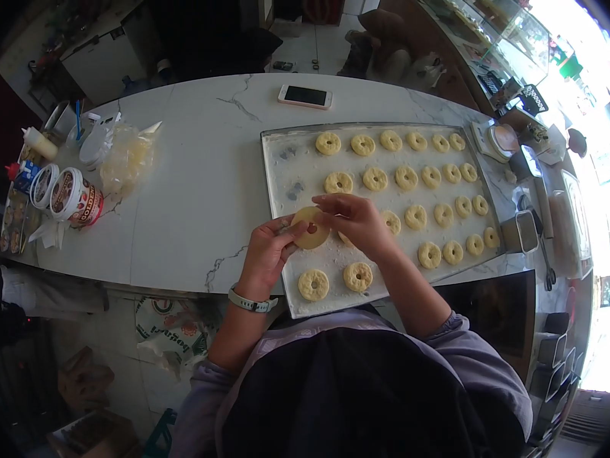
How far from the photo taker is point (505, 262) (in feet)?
1.660

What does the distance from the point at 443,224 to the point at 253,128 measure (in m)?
0.509

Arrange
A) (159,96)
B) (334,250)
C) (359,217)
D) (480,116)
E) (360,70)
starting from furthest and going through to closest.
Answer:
(360,70), (480,116), (159,96), (334,250), (359,217)

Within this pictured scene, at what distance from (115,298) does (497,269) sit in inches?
76.05

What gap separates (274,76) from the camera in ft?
1.865

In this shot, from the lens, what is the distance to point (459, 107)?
628 millimetres

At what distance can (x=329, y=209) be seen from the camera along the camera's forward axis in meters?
0.357

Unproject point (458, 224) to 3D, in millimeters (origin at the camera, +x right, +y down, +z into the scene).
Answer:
(392, -14, 511)

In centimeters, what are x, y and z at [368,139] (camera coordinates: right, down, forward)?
(15.3, -21.9, 53.2)

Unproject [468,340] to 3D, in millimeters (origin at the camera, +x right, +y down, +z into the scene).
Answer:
(221, 151, 236)

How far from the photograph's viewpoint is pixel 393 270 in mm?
314

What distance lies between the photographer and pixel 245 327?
0.315 metres

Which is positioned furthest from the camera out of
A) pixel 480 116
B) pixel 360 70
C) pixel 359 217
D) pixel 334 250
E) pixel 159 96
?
pixel 360 70

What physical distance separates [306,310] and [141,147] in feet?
1.632

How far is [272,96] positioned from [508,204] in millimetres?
790

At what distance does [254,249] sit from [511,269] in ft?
2.369

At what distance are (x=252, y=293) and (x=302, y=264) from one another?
0.512 ft

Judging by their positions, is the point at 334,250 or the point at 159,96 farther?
the point at 159,96

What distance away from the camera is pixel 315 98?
0.549 meters

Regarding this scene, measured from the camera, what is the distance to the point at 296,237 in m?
0.340

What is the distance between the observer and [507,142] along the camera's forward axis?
57.4 centimetres

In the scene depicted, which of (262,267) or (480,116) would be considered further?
(480,116)

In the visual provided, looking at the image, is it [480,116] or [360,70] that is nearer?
[480,116]
